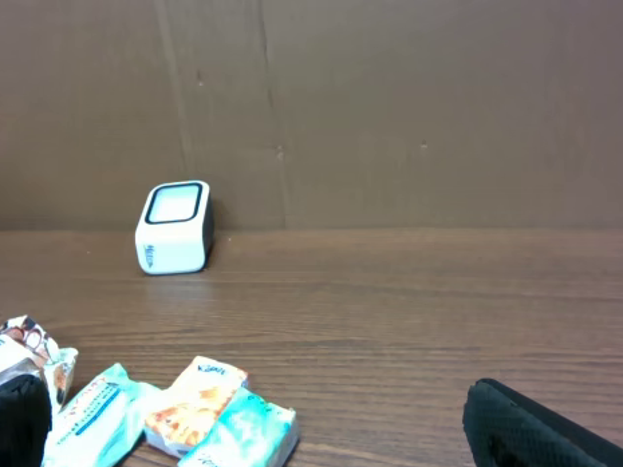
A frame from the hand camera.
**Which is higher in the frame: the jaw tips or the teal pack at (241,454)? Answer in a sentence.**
In the frame, the jaw tips appear higher than the teal pack at (241,454).

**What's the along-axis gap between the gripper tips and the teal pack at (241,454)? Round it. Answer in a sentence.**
I'd say 12 cm.

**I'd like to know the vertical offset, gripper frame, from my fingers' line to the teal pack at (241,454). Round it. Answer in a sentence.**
That's 16 cm down, gripper frame.

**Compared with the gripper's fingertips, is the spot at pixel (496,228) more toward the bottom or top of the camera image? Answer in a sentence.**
The spot at pixel (496,228) is closer to the top edge than the gripper's fingertips.

